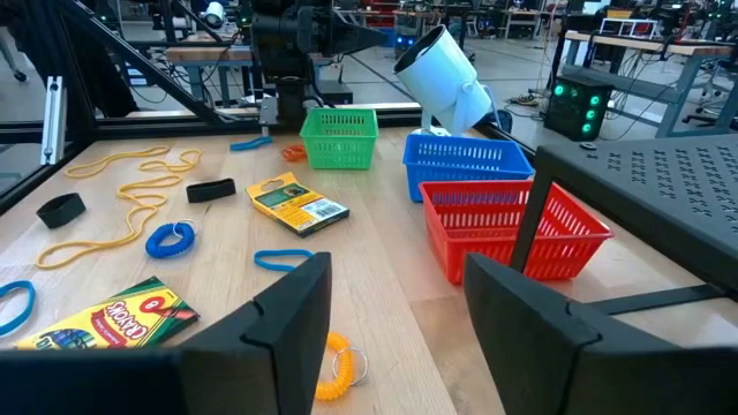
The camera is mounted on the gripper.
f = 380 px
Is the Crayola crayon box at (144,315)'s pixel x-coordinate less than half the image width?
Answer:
yes
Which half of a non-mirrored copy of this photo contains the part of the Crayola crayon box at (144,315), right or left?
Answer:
left
